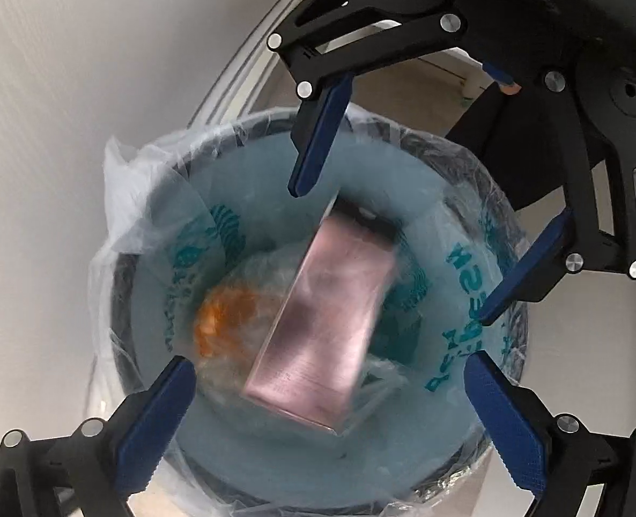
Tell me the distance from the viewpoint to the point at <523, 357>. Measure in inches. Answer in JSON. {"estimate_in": 6.3}
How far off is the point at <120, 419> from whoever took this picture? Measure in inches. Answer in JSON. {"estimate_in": 2.6}
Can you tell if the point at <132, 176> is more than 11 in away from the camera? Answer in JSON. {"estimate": false}
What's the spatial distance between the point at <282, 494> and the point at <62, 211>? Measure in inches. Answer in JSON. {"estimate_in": 10.1}
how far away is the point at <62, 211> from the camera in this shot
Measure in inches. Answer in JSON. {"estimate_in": 8.1}
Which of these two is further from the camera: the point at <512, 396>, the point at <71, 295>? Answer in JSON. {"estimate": "point at <71, 295>"}
